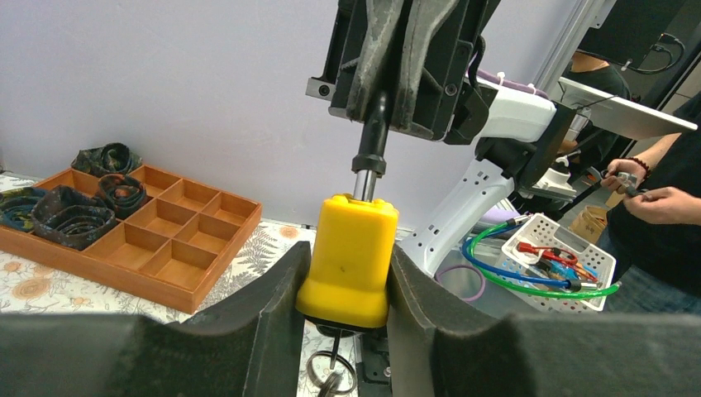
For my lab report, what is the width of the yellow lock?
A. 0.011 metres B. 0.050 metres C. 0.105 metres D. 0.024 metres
D.
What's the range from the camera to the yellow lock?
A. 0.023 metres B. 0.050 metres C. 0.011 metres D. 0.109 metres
D.
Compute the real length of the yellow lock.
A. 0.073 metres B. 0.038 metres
B.
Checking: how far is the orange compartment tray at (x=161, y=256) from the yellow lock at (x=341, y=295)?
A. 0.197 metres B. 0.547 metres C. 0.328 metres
B.
